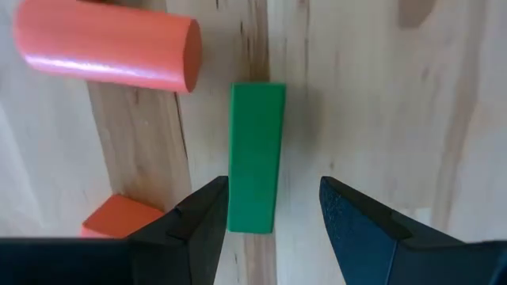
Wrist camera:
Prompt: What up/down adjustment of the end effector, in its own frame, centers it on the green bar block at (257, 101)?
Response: 36 millimetres up

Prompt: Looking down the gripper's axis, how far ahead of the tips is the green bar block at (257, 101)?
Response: 7 millimetres

